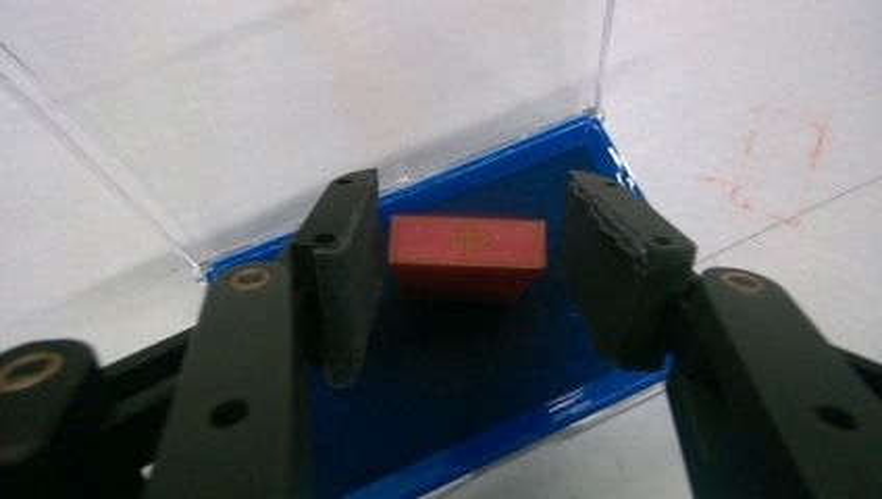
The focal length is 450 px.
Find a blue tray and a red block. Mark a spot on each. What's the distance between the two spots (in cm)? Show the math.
Blue tray: at (485, 375), depth ≈ 12.7 cm
Red block: at (460, 258), depth ≈ 10.2 cm
Gap across the image ≈ 3.4 cm
Depth gap = 12.7 − 10.2 = 2.5 cm
Straight-line distance = √(gap across the image² + depth gap²) = √(3.4² + 2.5²) = 4.2 cm
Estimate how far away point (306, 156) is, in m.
0.163
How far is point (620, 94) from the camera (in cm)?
16.9
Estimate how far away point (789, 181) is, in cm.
15.8
